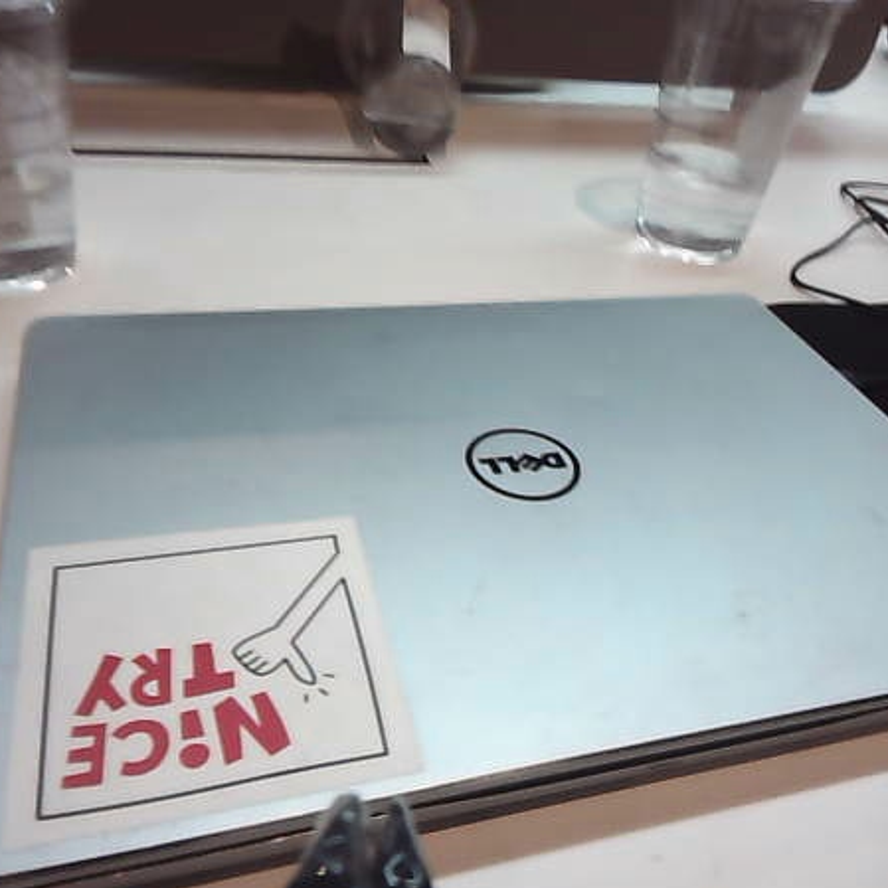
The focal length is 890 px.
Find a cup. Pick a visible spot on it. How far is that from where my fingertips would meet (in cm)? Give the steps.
Where the fingertips would meet: pixel (373, 837), depth ≈ 9.5 cm
Cup: pixel (746, 58), depth ≈ 44.4 cm
Forward = object depth - fingertip depth = 44.4 - 9.5 = 34.9 cm
Right of the fingertips ≈ 14.9 cm
Down from the fingertips ≈ -24.4 cm
Distance = √(forward² + right² + down²) = √(34.9² + 14.9² + (-24.4)²) = 45.1 cm
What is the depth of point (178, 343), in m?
0.346
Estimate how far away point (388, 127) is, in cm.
57.8
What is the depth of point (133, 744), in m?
0.211
